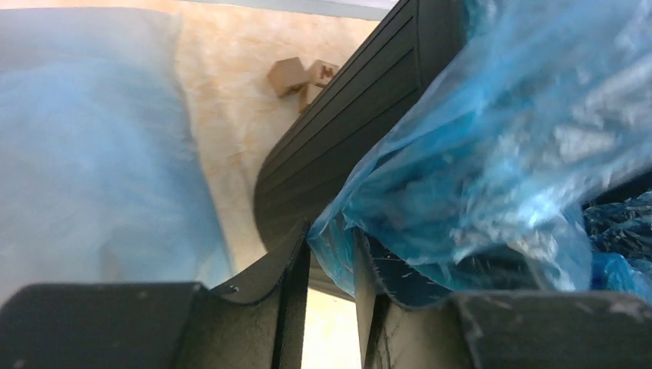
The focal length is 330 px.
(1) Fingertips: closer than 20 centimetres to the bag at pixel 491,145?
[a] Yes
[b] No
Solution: [a]
